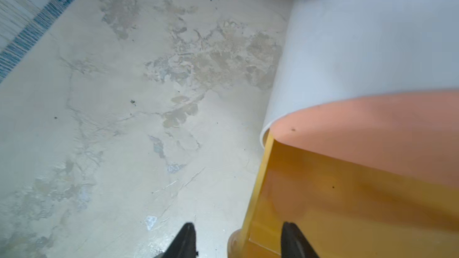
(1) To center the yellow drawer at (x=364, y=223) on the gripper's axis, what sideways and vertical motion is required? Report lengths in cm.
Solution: right 9.7 centimeters; down 5.5 centimeters
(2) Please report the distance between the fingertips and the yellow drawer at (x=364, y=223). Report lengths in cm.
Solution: approx 12.3 centimeters
